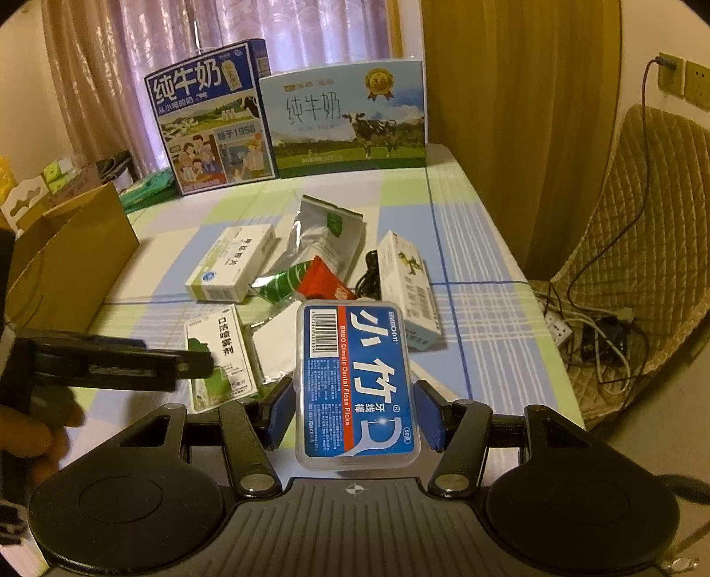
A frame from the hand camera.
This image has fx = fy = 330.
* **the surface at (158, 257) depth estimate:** 17.5 inches.
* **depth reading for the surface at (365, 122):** 19.7 inches.
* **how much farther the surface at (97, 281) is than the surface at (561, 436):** 11.9 inches.
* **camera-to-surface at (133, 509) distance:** 1.6 inches.
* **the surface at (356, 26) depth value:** 39.4 inches.
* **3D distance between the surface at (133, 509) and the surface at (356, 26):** 60.0 inches.
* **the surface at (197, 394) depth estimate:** 8.9 inches.
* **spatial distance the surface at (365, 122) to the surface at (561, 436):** 21.7 inches.
